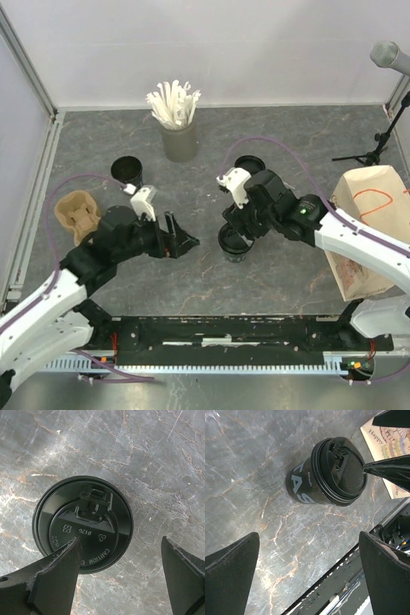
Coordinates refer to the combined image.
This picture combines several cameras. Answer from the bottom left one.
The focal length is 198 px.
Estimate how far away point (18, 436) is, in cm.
25.0
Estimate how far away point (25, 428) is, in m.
0.249
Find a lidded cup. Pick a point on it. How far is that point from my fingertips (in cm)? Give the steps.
Where the fingertips would meet: pixel (120, 542), depth ≈ 15.0 cm
Lidded cup: pixel (82, 524), depth ≈ 16.8 cm
Ahead = object depth - fingertip depth = 16.8 - 15.0 = 1.8 cm
Right of the fingertips ≈ -3.3 cm
Down from the fingertips ≈ -1.3 cm
Distance = sqrt(ahead^2 + right^2 + down^2) = sqrt(1.8^2 + (-3.3)^2 + (-1.3)^2) = 4.0 cm
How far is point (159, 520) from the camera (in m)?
0.287
